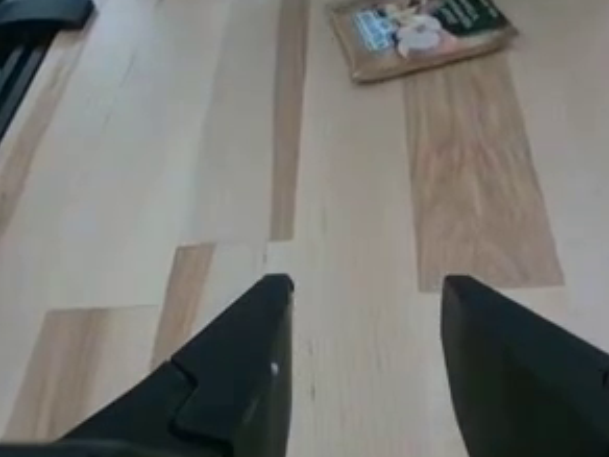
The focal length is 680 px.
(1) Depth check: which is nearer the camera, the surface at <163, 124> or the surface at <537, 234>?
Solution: surface at <537, 234>
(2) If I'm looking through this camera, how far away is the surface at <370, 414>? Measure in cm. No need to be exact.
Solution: 20
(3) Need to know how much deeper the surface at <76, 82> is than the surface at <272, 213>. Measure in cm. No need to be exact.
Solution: 8
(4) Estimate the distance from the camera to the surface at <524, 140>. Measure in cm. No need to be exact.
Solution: 26
